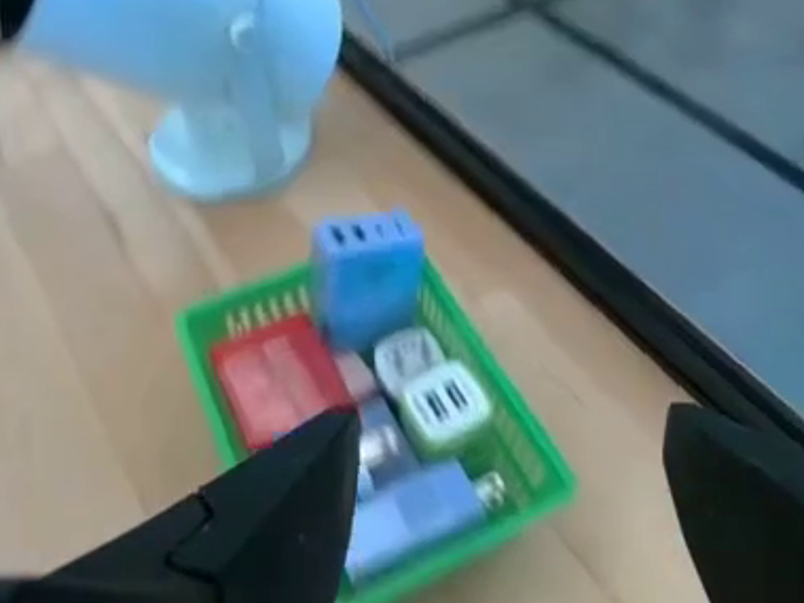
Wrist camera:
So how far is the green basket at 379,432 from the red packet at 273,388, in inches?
About 1.9 in.

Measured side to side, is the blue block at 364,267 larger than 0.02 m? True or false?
True.

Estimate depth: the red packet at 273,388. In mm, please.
About 275 mm.

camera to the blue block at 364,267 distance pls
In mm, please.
About 292 mm.

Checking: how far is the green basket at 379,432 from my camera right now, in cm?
About 26.5 cm.

